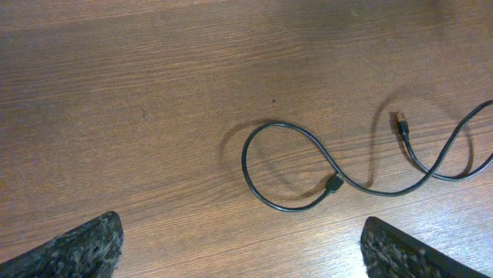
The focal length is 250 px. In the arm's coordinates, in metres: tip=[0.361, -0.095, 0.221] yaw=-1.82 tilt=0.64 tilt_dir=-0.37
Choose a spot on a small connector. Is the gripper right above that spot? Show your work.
Small connector: at (334, 182)
Going straight down, the gripper lands at: (230, 198)
Gap right in the picture ~ 0.138 m
Gap up in the picture ~ 0.021 m
Picture right, in the arm's axes = (cos(yaw), sin(yaw)) = (cos(-1.82), sin(-1.82)) = (-0.247, -0.969)
Picture up, in the arm's axes = (-sin(yaw), cos(yaw)) = (0.969, -0.247)
Move = gap right * picture right + gap up * picture up = 0.138 * (-0.247, -0.969) + 0.021 * (0.969, -0.247) = (-0.014, -0.139) m
Target = tip + move = (0.361, -0.095) + (-0.014, -0.139) = (0.347, -0.234) m
Length of the move = sqrt((-0.014)**2 + (-0.139)**2) = 0.140 m
Lined up (within 0.02 m)? 0.140 >= 0.02, so no
